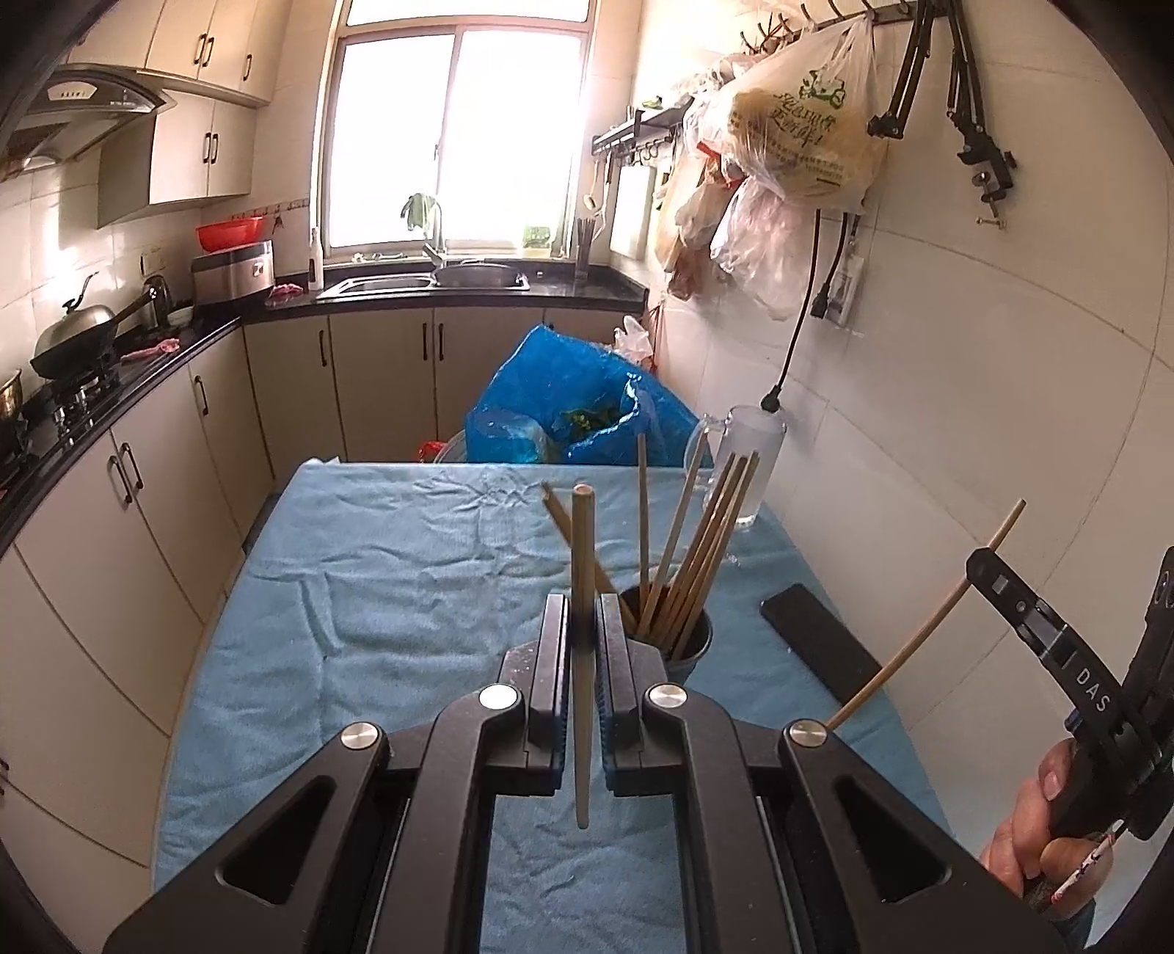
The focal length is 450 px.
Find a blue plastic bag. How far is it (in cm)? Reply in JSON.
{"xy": [556, 379], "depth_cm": 86.8}
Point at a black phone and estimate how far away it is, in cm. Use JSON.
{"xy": [821, 641], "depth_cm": 43.1}
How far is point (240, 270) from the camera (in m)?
1.035
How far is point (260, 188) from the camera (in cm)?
124.2
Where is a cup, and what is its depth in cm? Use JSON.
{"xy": [748, 428], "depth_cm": 52.4}
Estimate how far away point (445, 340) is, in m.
1.390
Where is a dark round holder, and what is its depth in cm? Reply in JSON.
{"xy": [682, 664], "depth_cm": 29.7}
